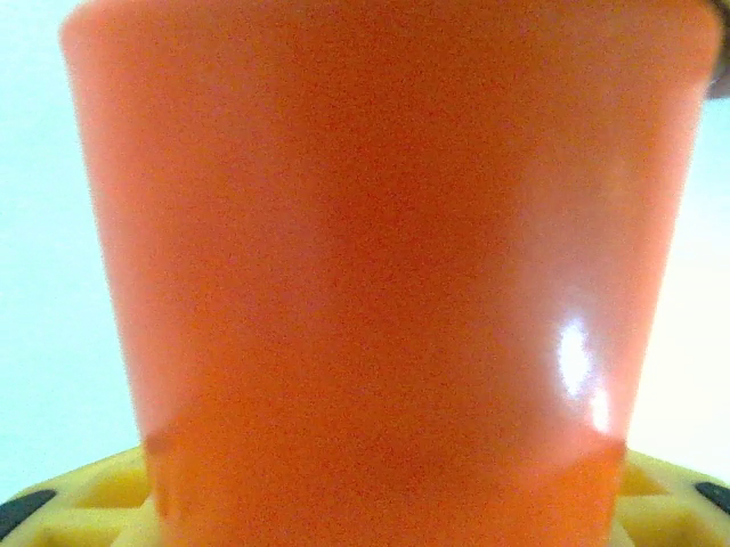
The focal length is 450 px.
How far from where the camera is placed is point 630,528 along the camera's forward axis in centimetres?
5.5

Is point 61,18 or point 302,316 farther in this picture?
point 61,18

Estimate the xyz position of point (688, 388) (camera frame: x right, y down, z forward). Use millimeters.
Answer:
(77, 28, 106)

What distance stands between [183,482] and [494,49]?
0.060 meters

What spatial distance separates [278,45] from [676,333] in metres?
0.111

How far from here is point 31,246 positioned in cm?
12.0

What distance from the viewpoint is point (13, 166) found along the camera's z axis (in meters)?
0.120

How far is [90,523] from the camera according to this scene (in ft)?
0.181

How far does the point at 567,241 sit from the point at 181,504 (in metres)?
0.056

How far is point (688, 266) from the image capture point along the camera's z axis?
106 mm

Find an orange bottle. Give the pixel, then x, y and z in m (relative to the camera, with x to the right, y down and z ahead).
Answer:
(376, 228), at (0.001, -0.004, 0.043)

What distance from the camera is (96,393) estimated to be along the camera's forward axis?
120mm

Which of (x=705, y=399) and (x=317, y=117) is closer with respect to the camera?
(x=317, y=117)

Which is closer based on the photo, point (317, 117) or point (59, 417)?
point (317, 117)

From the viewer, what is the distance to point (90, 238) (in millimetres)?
119

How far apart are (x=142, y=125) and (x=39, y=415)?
115 mm

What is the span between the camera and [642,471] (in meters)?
0.064

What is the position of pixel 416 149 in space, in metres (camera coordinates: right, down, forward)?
(0.005, -0.011, 0.042)
